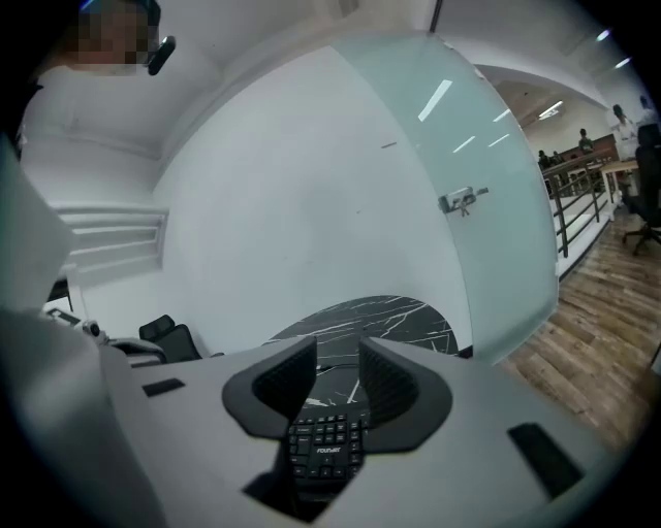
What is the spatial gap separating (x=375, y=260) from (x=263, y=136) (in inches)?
41.08

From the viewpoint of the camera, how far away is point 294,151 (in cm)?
78.2

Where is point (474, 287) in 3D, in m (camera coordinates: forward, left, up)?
(0.584, -0.662, -0.117)

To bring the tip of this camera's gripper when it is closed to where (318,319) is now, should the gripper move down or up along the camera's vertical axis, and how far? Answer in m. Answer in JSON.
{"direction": "down", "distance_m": 0.241}

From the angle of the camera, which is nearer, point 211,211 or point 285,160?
point 285,160

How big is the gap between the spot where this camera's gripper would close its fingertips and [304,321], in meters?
0.783

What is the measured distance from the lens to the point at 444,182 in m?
0.648

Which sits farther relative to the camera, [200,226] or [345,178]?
[200,226]

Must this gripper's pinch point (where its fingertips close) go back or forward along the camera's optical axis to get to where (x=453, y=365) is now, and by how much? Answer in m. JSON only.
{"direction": "back", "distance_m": 0.056}

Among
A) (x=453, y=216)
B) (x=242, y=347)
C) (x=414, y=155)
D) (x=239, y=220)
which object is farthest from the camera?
(x=242, y=347)

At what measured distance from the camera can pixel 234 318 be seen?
3.421 feet

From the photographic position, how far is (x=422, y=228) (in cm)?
72.0

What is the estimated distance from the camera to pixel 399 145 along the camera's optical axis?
67.5cm

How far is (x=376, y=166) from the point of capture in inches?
28.44

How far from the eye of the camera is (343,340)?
19.92 inches

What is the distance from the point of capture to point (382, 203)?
74.7 cm

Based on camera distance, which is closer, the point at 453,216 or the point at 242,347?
the point at 453,216

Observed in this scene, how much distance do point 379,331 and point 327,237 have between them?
0.538 metres

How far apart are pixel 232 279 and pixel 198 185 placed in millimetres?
825

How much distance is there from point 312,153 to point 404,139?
50.8 cm

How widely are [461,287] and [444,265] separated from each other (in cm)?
16.9

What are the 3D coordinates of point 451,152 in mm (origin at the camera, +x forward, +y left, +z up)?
(604, -623, 585)

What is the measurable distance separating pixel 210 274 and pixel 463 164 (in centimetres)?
180.5

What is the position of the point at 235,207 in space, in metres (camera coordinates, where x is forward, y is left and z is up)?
(0.900, 0.645, 0.361)

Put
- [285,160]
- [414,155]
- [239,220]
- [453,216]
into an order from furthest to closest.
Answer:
[239,220]
[285,160]
[414,155]
[453,216]

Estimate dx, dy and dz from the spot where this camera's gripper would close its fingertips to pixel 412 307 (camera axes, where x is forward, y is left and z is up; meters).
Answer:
(0.414, -0.293, -0.113)

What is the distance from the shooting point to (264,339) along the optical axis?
101.9 centimetres
